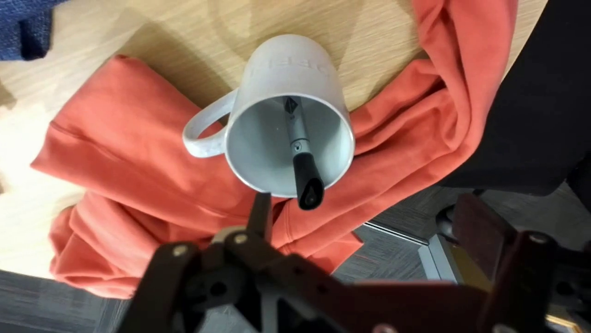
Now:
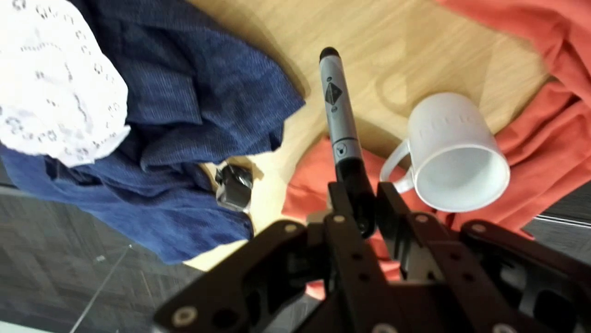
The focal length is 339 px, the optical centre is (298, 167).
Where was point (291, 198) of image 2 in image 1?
[51, 144]
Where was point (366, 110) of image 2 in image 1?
[192, 35]
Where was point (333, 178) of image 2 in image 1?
[122, 123]
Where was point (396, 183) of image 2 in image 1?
[204, 142]
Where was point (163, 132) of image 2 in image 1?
out of view
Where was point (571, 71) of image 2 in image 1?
[444, 47]
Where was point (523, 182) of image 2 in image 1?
[365, 177]
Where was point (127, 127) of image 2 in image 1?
out of view
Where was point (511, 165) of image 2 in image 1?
[357, 154]
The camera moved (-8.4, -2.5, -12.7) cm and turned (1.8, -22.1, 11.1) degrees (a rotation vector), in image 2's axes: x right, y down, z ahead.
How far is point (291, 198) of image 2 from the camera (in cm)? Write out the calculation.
In image 1: (51, 144)
Lens distortion: small
With the camera's turn undone = (51, 144) rotated by (-1.8, 22.1, -11.1) degrees = (214, 186)
Shift in x = 214 - 291 = -77 px
Pixels from centre = 214 - 298 = -84 px
Depth = (focal length * move right - pixels from centre * move ahead) / shift = (339 * (-8.4) - (-84) * (-12.7)) / (-77) = (-2847.6 - 1066.8) / (-77) = -3914.4 / (-77) = 50.8 cm
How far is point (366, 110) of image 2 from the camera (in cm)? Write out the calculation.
In image 1: (192, 35)
Lens distortion: small
With the camera's turn undone = (192, 35) rotated by (-1.8, 22.1, -11.1) degrees = (305, 63)
Shift in x = 305 - 366 = -61 px
Pixels from centre = 305 - 298 = 7 px
Depth = (focal length * move right - pixels from centre * move ahead) / shift = (339 * (-8.4) - 7 * (-12.7)) / (-61) = (-2847.6 - (-88.9)) / (-61) = -2758.7 / (-61) = 45.2 cm
